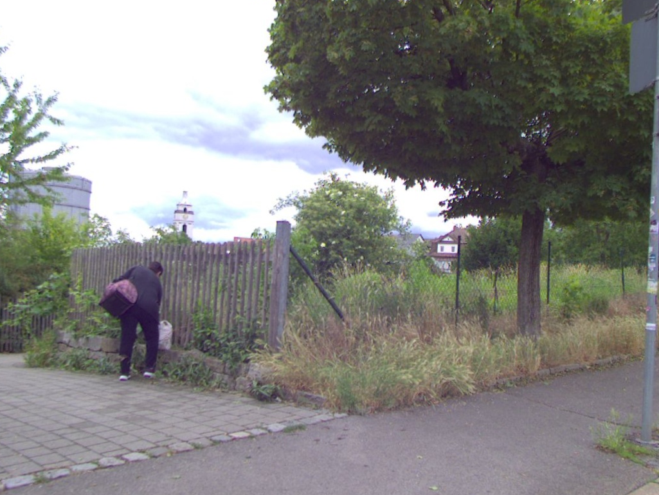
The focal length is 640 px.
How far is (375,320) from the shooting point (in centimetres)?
744

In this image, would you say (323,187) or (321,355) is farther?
(323,187)

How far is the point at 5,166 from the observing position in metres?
13.0

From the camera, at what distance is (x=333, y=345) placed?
7183mm

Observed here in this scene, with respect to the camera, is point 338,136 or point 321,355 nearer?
point 321,355

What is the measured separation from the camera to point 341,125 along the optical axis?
28.5 feet

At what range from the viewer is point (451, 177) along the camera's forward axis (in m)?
10.2

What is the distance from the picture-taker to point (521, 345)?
26.1 ft

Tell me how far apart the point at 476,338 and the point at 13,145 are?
1045 cm

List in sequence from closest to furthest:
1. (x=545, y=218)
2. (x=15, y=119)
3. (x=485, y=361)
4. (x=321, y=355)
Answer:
(x=321, y=355)
(x=485, y=361)
(x=545, y=218)
(x=15, y=119)

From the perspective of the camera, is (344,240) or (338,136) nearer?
(338,136)

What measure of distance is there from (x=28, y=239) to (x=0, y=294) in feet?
7.20

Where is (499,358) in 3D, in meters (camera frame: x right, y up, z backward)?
(1.87, -1.18, -7.22)

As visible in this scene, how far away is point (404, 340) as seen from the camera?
7.90m

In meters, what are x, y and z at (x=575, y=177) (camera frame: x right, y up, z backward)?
(3.27, 0.89, -8.80)

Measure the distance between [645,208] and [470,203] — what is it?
2.54 metres

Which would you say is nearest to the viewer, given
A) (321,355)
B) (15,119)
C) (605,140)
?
(321,355)

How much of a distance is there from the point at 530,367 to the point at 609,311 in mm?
5302

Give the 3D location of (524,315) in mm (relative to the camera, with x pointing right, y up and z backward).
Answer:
(2604, -872, -8767)

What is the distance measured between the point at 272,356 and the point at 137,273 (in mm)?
2067

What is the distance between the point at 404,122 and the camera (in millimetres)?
7782

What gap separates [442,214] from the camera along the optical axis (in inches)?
416

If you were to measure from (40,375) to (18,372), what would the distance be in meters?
0.97
